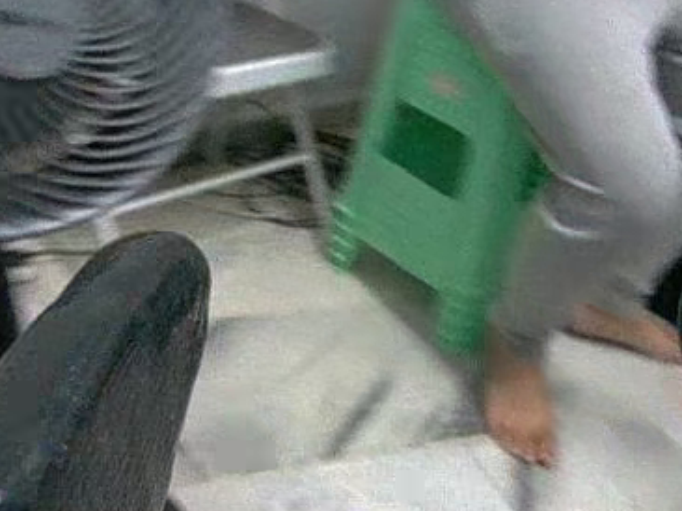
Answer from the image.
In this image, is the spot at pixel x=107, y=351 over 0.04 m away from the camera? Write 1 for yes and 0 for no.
1
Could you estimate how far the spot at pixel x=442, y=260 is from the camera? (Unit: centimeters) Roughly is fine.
118 cm
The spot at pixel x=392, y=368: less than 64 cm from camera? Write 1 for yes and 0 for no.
0
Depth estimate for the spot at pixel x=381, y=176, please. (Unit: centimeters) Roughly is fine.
122 cm
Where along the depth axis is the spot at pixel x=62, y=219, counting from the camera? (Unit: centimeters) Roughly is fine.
47 cm
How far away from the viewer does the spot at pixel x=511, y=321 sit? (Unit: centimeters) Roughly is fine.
102 cm
